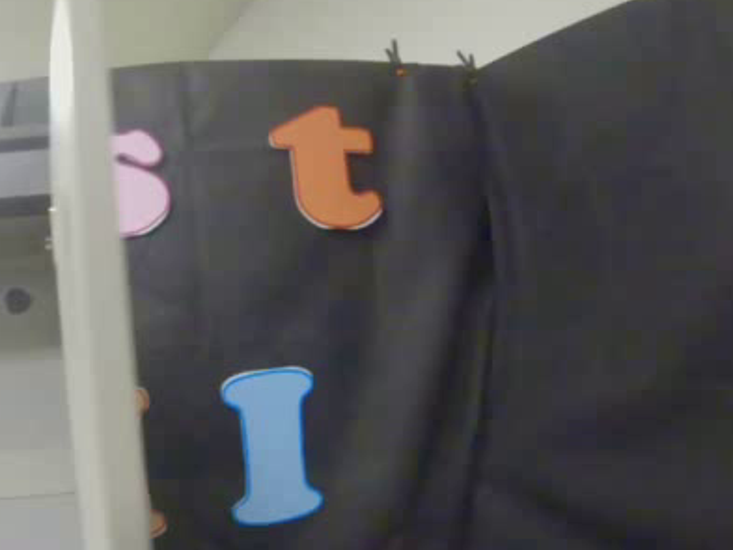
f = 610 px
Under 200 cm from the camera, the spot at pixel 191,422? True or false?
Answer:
true
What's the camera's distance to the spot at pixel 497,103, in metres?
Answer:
1.207 m
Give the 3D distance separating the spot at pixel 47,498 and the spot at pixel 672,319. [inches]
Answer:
37.6 in
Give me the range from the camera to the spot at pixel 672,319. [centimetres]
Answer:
86.0 cm
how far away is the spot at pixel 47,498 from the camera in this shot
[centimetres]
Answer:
67.2 cm
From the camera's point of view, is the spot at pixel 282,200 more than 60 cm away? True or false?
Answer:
true
